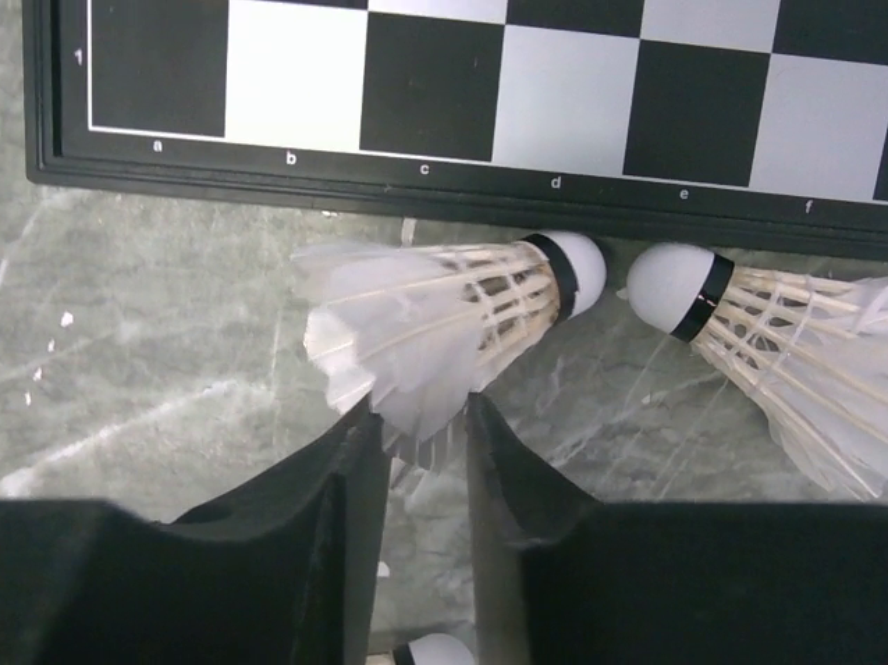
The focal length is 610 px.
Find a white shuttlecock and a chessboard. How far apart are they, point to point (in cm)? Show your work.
White shuttlecock: at (862, 358), depth ≈ 14.6 cm
Chessboard: at (771, 123), depth ≈ 16.2 cm
Difference in the image plane ≈ 6.4 cm
Depth difference = 16.2 − 14.6 = 1.6 cm
Straight-line distance = √(difference in the image plane² + depth difference²) = √(6.4² + 1.6²) = 6.6 cm
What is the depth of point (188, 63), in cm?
15.6
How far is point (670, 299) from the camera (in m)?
0.167
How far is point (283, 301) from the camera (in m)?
0.187
